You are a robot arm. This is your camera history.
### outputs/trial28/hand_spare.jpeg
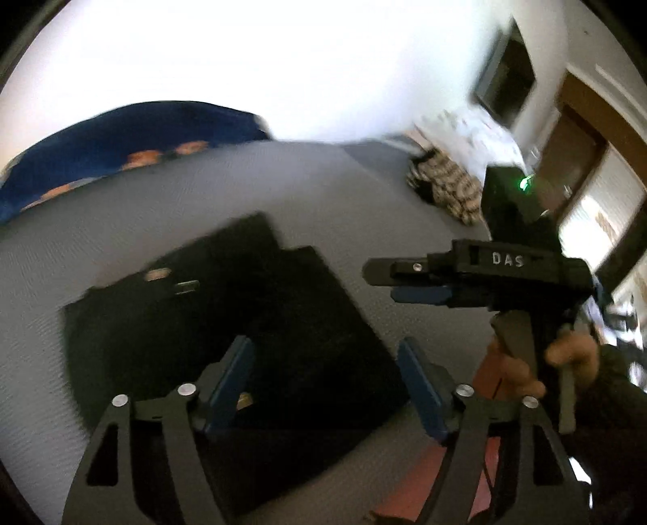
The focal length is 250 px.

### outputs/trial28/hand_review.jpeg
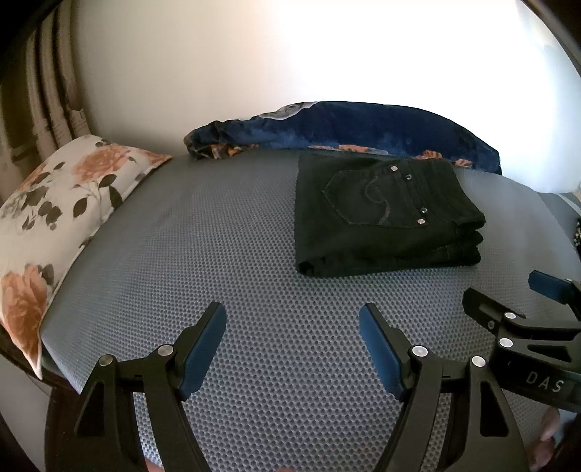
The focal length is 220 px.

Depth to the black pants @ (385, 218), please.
Around 10 inches
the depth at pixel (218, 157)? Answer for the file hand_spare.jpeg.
Around 16 inches
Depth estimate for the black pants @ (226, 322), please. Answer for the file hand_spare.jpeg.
Around 8 inches
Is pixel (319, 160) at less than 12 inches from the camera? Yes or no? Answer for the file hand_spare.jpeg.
No
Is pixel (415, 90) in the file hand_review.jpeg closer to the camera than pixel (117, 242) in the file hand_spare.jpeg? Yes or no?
No
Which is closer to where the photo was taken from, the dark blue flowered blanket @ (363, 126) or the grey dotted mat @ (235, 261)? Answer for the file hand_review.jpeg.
The grey dotted mat
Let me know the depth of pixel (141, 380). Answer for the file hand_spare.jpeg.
Around 6 inches
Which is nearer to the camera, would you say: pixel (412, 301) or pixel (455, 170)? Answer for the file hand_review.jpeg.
Pixel (412, 301)
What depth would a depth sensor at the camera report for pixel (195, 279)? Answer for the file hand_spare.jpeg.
Around 9 inches
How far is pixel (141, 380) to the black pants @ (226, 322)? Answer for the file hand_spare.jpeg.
Around 4 inches
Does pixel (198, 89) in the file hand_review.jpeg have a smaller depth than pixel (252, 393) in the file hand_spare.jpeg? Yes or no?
No
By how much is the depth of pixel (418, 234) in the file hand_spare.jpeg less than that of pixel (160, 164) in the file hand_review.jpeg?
4 inches
